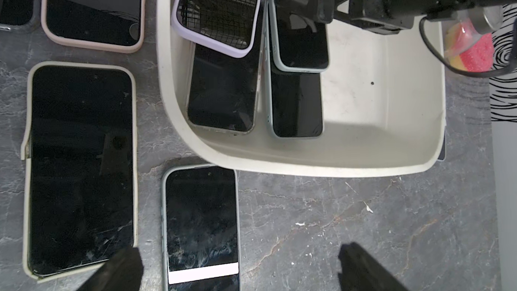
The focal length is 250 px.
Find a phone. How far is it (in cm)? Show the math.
Location: (200, 203)
Endpoints: (163, 250), (239, 248)
Size in the image = √((239 − 163)² + (250 − 248)²) = 76 px
True size ≈ 7.5 cm
Distance from the camera = focal length × true size ÷ size in the image = 250 × 7.5 ÷ 76 = 24.7 cm
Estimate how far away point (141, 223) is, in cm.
22.3
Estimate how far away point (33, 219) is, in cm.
18.1
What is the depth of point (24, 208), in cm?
18.1
